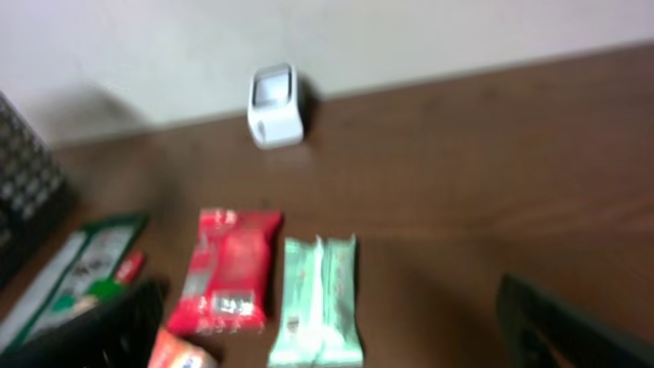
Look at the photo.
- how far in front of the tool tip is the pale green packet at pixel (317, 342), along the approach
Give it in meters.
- 0.129m
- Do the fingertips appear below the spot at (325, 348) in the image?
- no
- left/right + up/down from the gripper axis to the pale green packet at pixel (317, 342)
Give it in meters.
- 0.007m left / 0.172m down
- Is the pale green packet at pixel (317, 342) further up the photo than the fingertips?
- no
